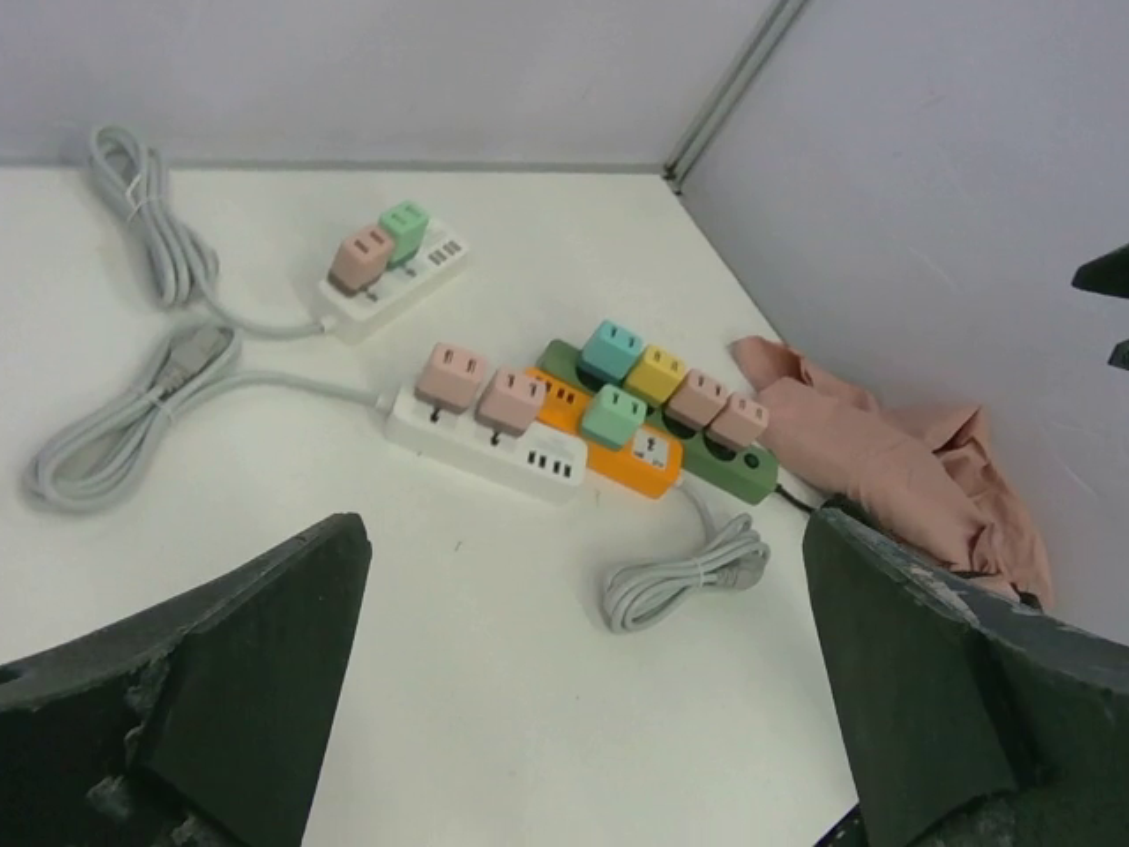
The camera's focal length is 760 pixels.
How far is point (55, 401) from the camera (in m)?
0.48
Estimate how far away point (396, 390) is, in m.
0.61
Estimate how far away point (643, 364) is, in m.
0.65
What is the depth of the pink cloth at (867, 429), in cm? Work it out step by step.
Actual size ~ 37.5 cm
Edge pixels: (731, 349), (1036, 530)
Apparent size = sqrt((1036 - 731)**2 + (530 - 349)**2) = 355 px
Distance from the camera = focal length * actual size / apparent size = 760 * 37.5 / 355 = 80.3 cm
